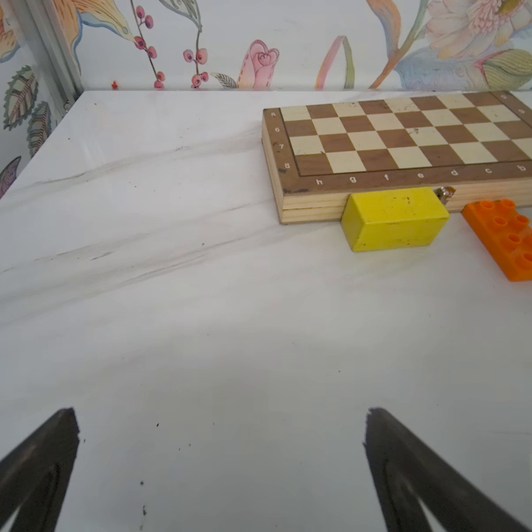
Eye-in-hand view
Prompt: How far is the yellow block seen at column 387, row 218 located from the chessboard seen at column 472, row 142 in inches? Say it as you would aloud.
Response: Five inches.

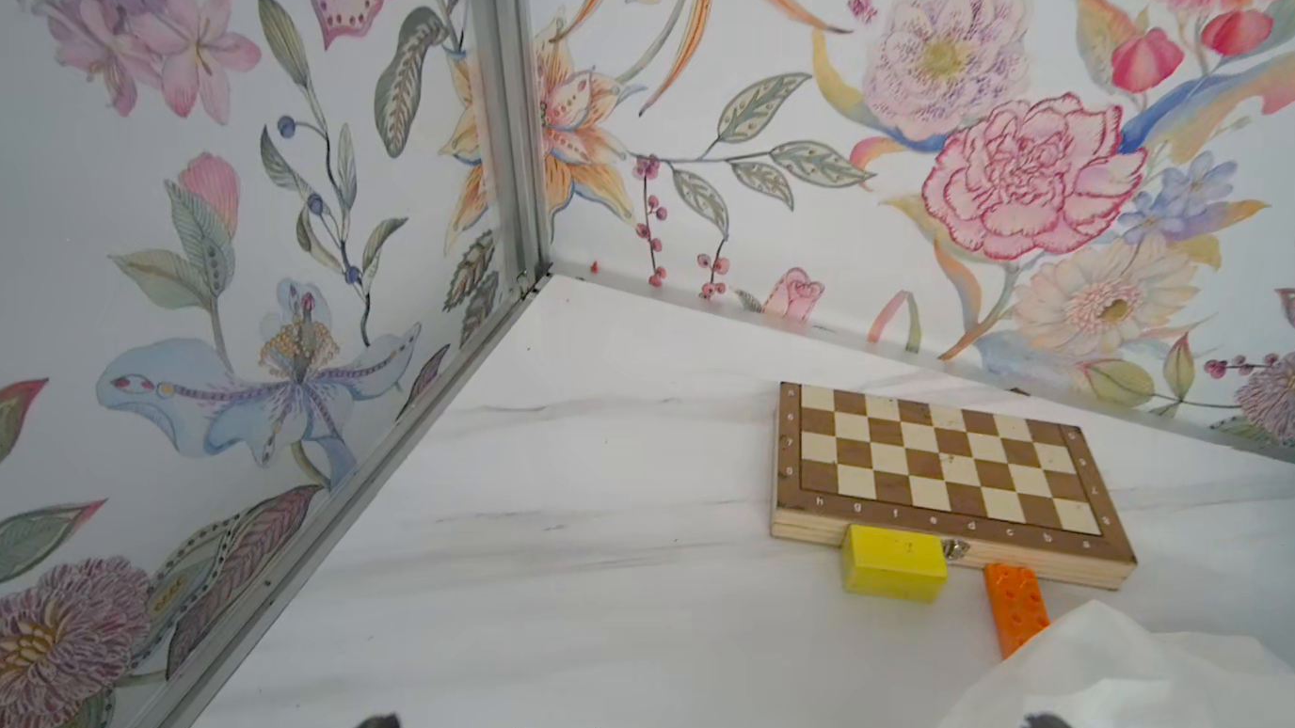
Prompt: How far is the chessboard seen at column 982, row 479 located from the yellow block seen at column 894, row 565 in inches? Say it as you would aloud.
Response: Four inches.

